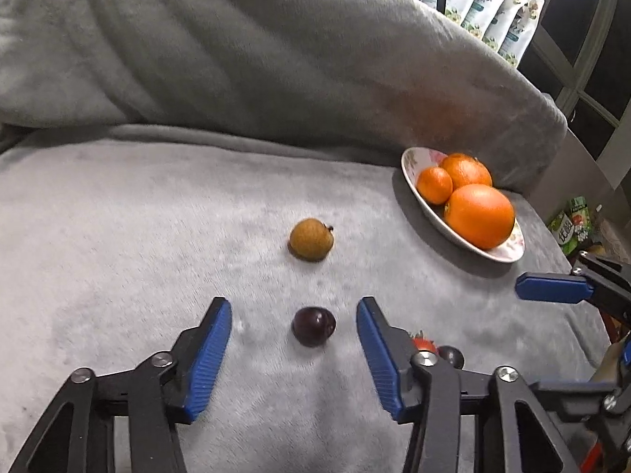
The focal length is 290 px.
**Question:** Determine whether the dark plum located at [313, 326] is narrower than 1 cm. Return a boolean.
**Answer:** false

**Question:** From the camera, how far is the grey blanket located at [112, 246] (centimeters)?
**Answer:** Looks like 15.7 cm.

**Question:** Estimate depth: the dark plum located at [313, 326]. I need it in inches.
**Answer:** Close to 5.8 in.

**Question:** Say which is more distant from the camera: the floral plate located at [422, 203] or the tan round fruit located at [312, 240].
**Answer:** The floral plate lies farther out.

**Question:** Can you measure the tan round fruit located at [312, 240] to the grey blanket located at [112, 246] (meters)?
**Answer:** I get 0.130 m.

